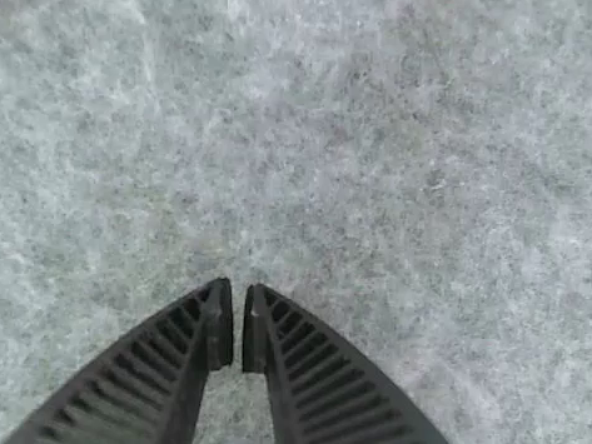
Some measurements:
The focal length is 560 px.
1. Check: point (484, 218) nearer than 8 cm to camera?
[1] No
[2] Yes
[1] No
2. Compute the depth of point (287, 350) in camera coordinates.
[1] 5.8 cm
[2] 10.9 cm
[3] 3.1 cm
[2] 10.9 cm
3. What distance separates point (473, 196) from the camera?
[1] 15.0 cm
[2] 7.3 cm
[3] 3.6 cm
[1] 15.0 cm
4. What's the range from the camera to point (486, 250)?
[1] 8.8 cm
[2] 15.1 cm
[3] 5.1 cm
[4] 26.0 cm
[2] 15.1 cm
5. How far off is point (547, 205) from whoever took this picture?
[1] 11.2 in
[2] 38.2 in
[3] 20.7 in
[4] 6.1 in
[4] 6.1 in
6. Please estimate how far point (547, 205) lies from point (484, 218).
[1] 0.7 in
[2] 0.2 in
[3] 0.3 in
[1] 0.7 in
